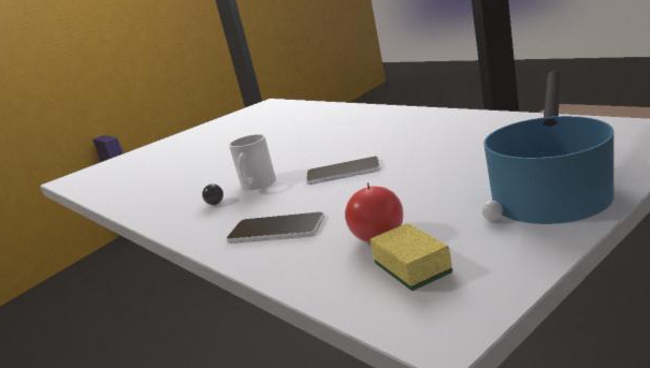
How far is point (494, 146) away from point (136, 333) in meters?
2.046

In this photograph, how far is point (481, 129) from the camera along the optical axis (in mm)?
1169

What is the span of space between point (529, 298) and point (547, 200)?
176mm

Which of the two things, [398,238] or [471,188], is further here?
[471,188]

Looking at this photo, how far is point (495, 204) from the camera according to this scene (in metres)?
0.781

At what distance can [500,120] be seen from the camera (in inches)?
47.03

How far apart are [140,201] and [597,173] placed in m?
0.879

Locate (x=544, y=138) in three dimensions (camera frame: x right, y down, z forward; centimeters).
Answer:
(33.5, -6.9, 87.0)

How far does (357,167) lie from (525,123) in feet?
1.106

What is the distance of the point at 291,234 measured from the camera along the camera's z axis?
882 millimetres

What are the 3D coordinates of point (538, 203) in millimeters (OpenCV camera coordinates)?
(280, 25, 746)

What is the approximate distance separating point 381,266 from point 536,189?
22.5cm

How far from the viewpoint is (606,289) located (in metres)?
2.033

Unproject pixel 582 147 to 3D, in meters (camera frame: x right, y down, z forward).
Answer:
(0.382, -0.054, 0.841)

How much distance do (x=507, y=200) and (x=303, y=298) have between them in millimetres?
308

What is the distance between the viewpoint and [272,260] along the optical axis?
83.2 cm

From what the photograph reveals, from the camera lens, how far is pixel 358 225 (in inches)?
30.67

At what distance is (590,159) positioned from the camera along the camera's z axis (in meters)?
0.716

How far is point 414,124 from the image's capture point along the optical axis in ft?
4.256
